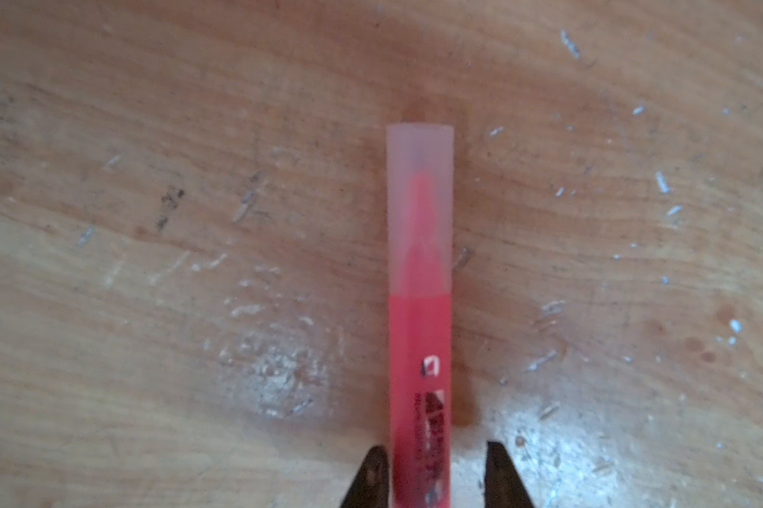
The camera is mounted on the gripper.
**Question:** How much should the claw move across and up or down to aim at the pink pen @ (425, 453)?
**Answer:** Left by 0.000 m and up by 0.008 m

